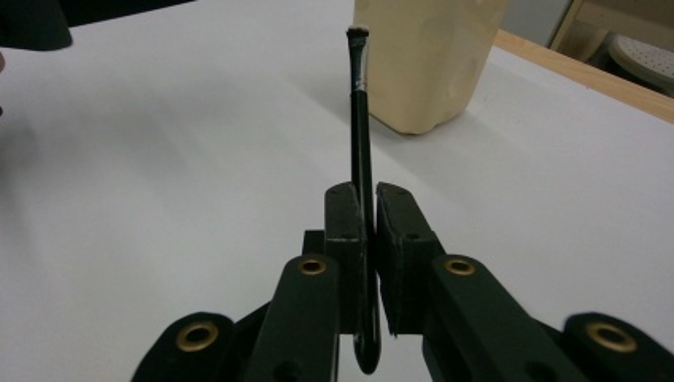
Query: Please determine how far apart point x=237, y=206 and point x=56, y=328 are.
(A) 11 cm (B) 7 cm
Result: A
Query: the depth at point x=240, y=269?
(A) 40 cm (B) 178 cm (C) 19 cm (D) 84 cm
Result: C
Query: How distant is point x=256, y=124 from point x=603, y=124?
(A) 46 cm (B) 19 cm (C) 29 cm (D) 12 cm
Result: C
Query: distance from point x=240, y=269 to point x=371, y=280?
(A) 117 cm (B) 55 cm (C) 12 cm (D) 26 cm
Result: C
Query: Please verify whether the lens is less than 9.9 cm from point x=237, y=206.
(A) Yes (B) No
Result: B
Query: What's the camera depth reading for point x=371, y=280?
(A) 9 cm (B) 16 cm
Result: A
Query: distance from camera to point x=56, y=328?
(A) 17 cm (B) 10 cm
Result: A
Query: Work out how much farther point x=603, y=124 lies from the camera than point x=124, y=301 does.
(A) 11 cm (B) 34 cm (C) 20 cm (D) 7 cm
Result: A
